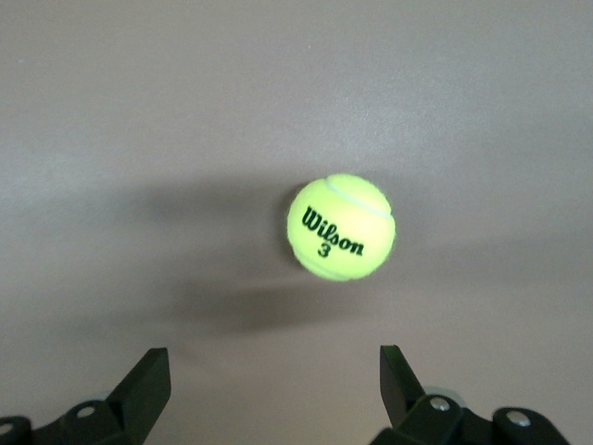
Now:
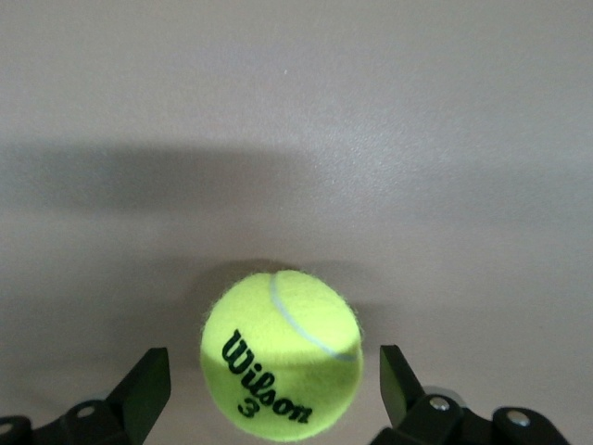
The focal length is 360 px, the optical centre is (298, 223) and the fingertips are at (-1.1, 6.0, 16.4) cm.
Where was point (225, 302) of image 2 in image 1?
[298, 197]
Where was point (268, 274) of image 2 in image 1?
[323, 178]
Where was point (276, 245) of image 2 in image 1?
[324, 164]
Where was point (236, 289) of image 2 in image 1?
[304, 189]
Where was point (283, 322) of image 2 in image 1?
[337, 195]
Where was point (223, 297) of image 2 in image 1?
[296, 196]
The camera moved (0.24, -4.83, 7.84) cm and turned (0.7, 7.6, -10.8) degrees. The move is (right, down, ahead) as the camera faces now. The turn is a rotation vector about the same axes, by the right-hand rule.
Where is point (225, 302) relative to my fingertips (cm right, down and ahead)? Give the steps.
Match in image 1: (298, 197)
Lens distortion: small
With the camera's turn undone = (298, 197) rotated by (-0.7, -7.6, 10.8) degrees = (255, 197)
Shift in y = 197 - 302 = -105 px
Pixels from centre = 197 - 223 = -26 px
Depth = (focal length * move down - pixels from centre * move ahead) / shift = (360 * (-4.83) - (-26) * 7.84) / (-105) = (-1738.8 - (-203.84)) / (-105) = -1534.96 / (-105) = 14.6 cm
Right of the camera = (x - centre x) * depth / focal length = (225 - 298) * 14.6 / 360 = -3.0 cm
Down from the camera = (y - centre y) * depth / focal length = (302 - 223) * 14.6 / 360 = 3.2 cm
Offset = (right, down, depth) - fingertips = (-3.0, 3.2, 14.6) - (-1.1, 6.0, 16.4) = (-1.9, -2.8, -1.8) cm
Is that point where the fingertips would close? no
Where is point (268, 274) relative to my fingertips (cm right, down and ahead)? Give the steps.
Match in image 1: (323, 178)
Lens distortion: small
With the camera's turn undone = (323, 178) rotated by (-0.7, -7.6, 10.8) degrees = (283, 183)
Shift in y = 183 - 274 = -91 px
Pixels from centre = 183 - 223 = -40 px
Depth = (focal length * move down - pixels from centre * move ahead) / shift = (360 * (-4.83) - (-40) * 7.84) / (-91) = (-1738.8 - (-313.6)) / (-91) = -1425.2 / (-91) = 15.7 cm
Right of the camera = (x - centre x) * depth / focal length = (268 - 298) * 15.7 / 360 = -1.3 cm
Down from the camera = (y - centre y) * depth / focal length = (274 - 223) * 15.7 / 360 = 2.2 cm
Offset = (right, down, depth) - fingertips = (-1.3, 2.2, 15.7) - (-1.1, 6.0, 16.4) = (-0.2, -3.8, -0.7) cm
Is that point where the fingertips would close? no
